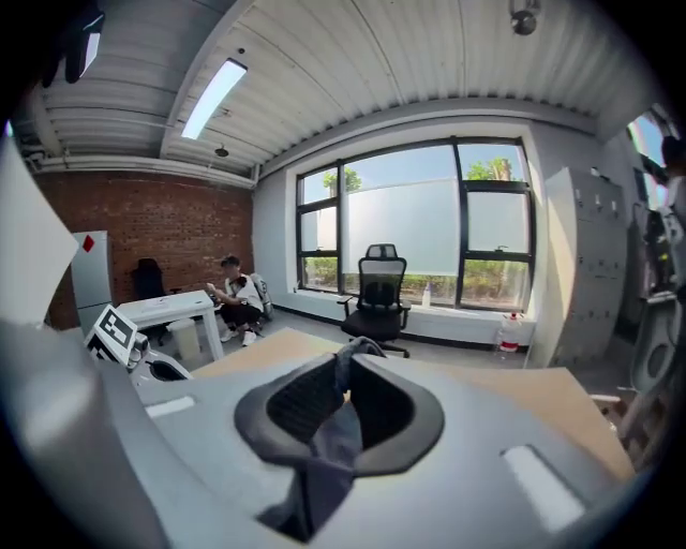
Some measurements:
> Please tell me the depth of the point at (302, 223) as seen from the camera. (in meters)
2.85
> distance from the point at (398, 272) to the point at (236, 308), in meters?
1.93
> Which is the more faraway one, the point at (418, 281) or the point at (236, 308)?
point at (418, 281)
> What's the straight distance from the point at (418, 281) over to the point at (244, 285), in meters?
2.23
> closer one? the point at (398, 272) / the point at (308, 141)
point at (398, 272)
> does the point at (372, 148) sit further than 1 meter away from the lens
(yes/no)
yes
